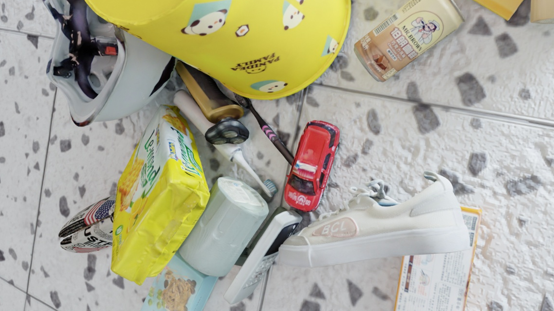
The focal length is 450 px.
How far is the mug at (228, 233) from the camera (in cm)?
59.3
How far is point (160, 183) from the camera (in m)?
0.583
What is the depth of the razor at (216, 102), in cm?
64.3
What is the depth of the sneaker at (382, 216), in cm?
51.5
